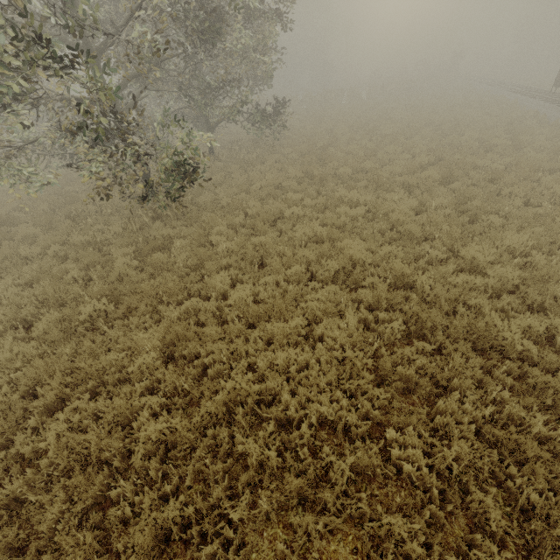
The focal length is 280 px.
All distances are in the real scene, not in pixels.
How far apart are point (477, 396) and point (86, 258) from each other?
30.7ft

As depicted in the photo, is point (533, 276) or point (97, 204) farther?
point (97, 204)

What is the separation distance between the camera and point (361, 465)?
3.58 m

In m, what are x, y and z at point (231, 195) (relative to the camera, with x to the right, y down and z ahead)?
(-2.01, -3.50, 11.60)

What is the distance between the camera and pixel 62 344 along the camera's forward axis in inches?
222

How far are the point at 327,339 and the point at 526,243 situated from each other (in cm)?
589

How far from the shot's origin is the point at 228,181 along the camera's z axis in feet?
42.2

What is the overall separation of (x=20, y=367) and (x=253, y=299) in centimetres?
473

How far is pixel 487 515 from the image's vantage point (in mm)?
3199

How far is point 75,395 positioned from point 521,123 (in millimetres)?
25266

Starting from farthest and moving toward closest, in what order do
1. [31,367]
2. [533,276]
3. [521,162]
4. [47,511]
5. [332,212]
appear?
[521,162] → [332,212] → [533,276] → [31,367] → [47,511]

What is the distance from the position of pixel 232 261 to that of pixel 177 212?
425 centimetres

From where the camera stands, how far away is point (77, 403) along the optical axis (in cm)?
446

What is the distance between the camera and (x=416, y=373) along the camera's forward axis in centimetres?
477

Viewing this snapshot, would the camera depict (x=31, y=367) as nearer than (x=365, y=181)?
Yes

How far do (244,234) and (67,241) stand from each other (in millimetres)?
5877

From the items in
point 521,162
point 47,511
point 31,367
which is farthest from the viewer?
point 521,162

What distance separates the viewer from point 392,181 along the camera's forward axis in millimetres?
11672

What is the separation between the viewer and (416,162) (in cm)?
1268

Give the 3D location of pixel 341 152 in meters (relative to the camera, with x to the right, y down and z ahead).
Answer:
(3.41, -7.05, 15.50)

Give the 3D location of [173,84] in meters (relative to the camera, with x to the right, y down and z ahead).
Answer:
(-4.95, -9.11, 13.05)

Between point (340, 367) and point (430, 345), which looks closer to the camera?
point (340, 367)
